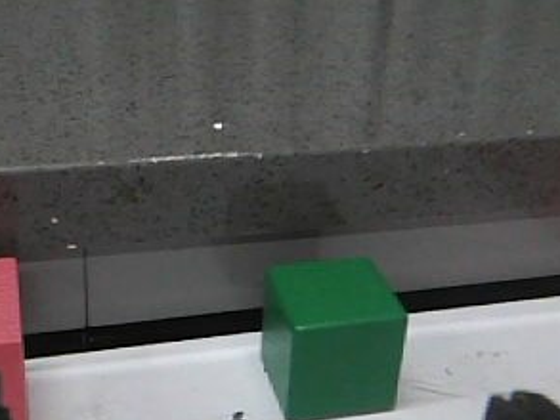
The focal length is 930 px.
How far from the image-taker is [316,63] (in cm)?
51.1

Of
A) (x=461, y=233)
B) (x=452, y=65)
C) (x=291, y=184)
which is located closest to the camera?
(x=291, y=184)

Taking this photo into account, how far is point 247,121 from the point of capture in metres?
0.43

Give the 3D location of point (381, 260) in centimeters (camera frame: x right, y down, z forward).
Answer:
(4.8, 2.4, 44.6)

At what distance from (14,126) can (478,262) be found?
229 mm

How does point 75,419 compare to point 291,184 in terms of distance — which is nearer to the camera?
point 75,419

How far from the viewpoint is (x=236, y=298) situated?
1.425ft

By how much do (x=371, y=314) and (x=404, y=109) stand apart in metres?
0.12

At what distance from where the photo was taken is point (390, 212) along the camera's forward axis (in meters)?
0.43

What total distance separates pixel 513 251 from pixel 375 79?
4.44 inches

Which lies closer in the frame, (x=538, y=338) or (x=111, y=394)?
(x=111, y=394)

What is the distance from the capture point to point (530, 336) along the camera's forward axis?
455mm

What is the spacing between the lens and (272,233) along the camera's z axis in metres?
0.42

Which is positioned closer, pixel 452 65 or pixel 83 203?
pixel 83 203

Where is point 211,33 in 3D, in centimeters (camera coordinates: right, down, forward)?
(-4.0, -10.4, 55.2)

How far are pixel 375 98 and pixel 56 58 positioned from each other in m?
0.17

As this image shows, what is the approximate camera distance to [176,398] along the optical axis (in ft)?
1.31

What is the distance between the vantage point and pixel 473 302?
48.0 cm

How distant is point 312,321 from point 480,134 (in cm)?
12.7

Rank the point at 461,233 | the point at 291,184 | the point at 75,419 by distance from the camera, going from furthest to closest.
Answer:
the point at 461,233 > the point at 291,184 > the point at 75,419

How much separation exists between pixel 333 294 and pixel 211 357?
2.89 inches

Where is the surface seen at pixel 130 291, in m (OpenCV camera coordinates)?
(-0.067, 0.036, 0.417)

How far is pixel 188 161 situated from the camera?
0.39 meters
